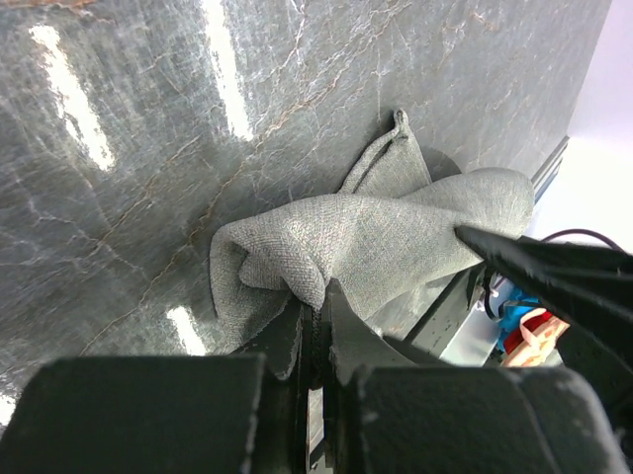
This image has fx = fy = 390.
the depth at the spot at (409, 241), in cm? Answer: 17.8 cm
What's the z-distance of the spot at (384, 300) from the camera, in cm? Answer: 18.8 cm
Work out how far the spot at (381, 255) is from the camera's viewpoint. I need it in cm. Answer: 16.9 cm
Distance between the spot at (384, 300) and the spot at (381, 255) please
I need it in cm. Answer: 3.0 cm
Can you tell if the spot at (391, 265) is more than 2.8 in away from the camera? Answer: yes
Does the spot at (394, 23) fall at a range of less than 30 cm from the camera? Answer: yes
